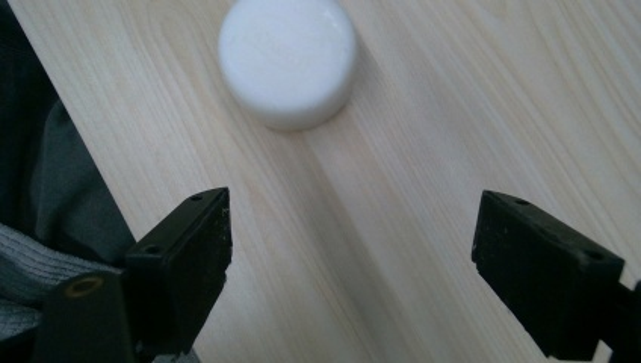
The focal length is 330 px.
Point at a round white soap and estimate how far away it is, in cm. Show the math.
Pixel: (287, 49)
Opposite edges: (219, 65), (354, 65)
Size in pixels = 354 − 219 = 135 px
Real size ≈ 6.1 cm
Depth = focal length × real size / size in pixels = 330 × 6.1 / 135 = 14.9 cm
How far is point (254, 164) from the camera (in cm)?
17.9
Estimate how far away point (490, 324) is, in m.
0.174
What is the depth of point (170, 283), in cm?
6.4
